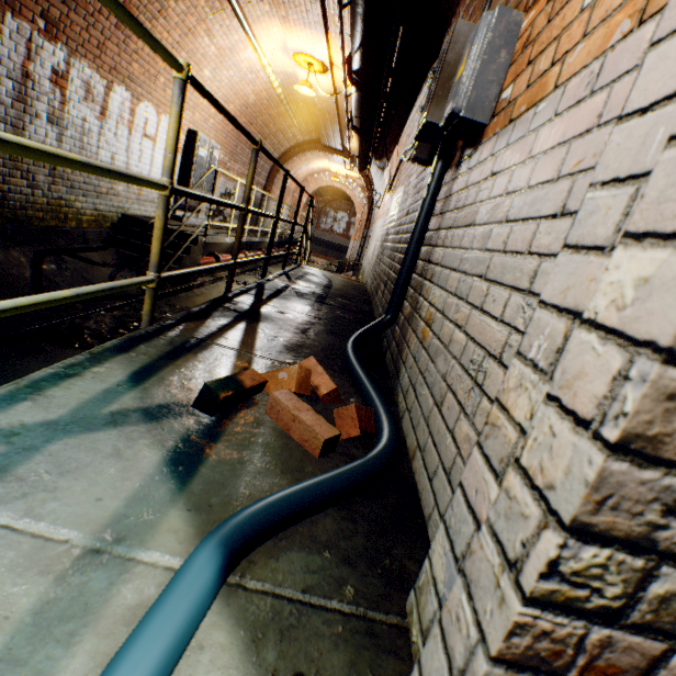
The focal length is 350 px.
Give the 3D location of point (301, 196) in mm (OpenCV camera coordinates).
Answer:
(-542, -2078, 5214)

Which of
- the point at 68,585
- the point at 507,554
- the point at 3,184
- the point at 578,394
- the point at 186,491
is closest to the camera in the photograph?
the point at 578,394

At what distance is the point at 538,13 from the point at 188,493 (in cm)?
196

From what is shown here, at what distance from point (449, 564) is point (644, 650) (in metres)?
0.32

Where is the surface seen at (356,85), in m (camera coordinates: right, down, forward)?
(0.23, -3.23, 4.52)

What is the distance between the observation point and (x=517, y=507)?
419 millimetres

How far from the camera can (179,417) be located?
4.03ft

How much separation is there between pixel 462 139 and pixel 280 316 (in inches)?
68.7

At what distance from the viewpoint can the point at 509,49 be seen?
4.69 feet

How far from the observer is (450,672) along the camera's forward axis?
1.51ft

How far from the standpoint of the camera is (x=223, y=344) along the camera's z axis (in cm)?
197

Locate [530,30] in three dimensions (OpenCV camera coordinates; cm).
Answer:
(71, -114, 130)

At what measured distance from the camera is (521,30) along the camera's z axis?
4.58 feet

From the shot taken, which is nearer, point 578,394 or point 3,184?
point 578,394

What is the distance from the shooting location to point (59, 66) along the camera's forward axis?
442 cm

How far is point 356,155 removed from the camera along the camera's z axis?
837 centimetres

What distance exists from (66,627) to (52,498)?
0.31 m

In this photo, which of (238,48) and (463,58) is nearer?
(463,58)

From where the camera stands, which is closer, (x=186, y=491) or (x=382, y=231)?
(x=186, y=491)

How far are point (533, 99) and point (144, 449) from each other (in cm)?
163

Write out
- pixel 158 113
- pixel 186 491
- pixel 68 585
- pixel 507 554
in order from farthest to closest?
pixel 158 113, pixel 186 491, pixel 68 585, pixel 507 554

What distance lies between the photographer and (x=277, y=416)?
4.46ft

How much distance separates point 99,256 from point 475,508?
257 inches
